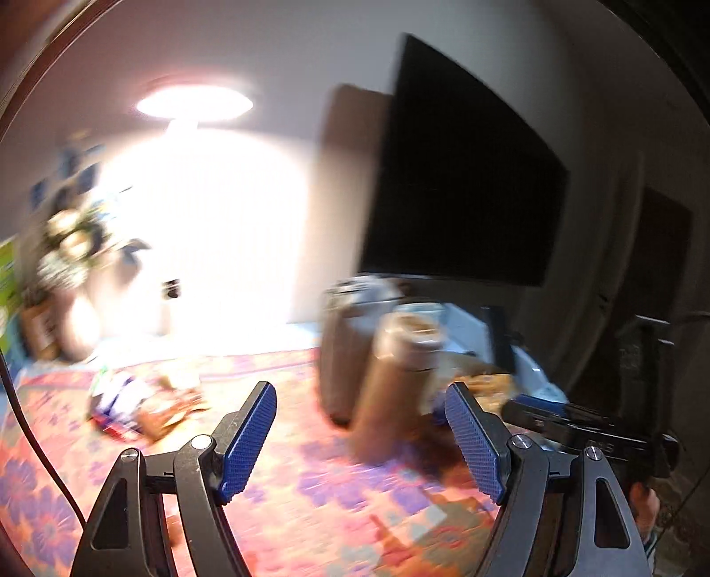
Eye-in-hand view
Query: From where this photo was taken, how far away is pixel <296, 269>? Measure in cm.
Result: 58.3 cm.
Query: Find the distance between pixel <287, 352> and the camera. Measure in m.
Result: 0.505 m.
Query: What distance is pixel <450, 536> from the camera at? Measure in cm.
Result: 23.0 cm.
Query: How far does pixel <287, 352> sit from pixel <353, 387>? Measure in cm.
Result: 21.6 cm.
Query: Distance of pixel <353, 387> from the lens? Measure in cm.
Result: 33.3 cm.
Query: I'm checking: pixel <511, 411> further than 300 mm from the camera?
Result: No.
